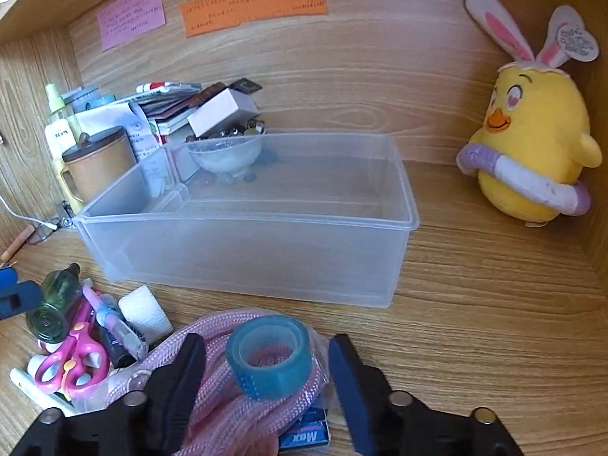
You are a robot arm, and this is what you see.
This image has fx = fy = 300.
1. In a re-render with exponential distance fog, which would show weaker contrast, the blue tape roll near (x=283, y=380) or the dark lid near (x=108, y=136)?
The dark lid.
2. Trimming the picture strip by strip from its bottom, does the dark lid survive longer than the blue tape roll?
Yes.
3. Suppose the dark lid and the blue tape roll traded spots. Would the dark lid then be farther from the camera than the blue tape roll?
No.
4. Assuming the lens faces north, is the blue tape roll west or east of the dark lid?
East.
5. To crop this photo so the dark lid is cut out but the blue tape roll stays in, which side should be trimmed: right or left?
Left.
